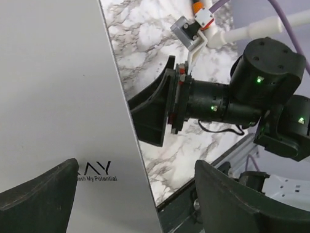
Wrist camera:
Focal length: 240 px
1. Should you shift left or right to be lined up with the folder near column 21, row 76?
left
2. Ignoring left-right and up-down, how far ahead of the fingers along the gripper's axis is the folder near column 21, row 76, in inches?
1.5 inches
